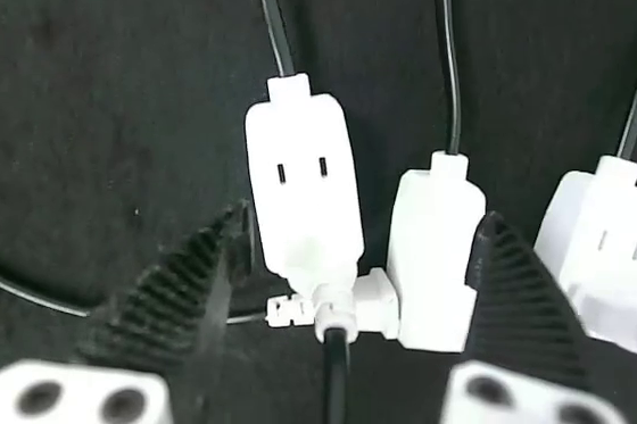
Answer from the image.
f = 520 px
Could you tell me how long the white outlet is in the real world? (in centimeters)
5.8 cm.

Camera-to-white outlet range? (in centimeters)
13.9 cm.

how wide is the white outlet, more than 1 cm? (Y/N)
Y.

